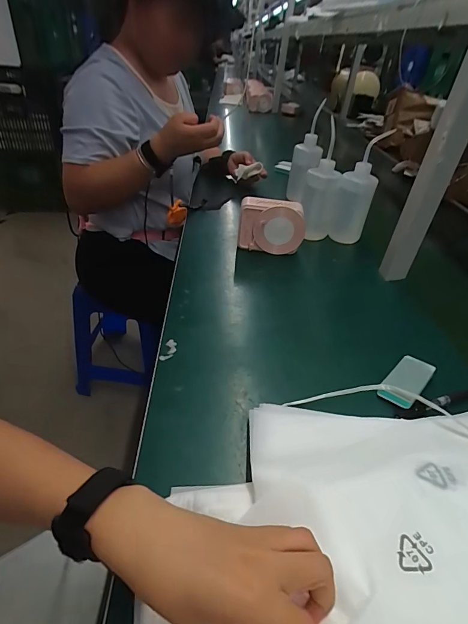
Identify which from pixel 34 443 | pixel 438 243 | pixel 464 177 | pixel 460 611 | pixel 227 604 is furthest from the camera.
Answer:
pixel 438 243

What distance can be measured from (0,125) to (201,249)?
2.002 m

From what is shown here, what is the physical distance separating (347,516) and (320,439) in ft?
0.319

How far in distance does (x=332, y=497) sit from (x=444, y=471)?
0.374 feet

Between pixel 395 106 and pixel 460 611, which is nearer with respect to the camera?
pixel 460 611

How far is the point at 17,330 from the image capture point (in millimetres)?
1626

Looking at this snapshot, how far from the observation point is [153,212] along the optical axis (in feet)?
2.936

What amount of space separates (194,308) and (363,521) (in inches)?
14.89

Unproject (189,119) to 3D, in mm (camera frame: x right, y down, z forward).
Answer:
(-87, -375, 692)

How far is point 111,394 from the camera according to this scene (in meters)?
1.263

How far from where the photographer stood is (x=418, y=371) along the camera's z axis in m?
0.467

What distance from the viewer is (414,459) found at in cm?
33.2

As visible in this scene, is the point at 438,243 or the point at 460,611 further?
the point at 438,243

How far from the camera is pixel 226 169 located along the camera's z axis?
3.554 ft

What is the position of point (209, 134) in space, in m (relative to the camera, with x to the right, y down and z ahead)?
(-0.047, -0.336, 0.670)

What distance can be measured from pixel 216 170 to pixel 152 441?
2.966 ft

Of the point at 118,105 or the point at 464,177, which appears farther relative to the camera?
the point at 464,177

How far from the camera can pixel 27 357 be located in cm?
158.9

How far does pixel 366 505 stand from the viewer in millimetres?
284

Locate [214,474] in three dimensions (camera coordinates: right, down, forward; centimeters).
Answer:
(-2.0, 16.3, 35.6)

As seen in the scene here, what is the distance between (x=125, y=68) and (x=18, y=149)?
1.705m

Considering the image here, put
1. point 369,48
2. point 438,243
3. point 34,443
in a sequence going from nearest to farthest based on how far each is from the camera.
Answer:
point 34,443, point 438,243, point 369,48

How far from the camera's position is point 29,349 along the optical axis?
1598 millimetres
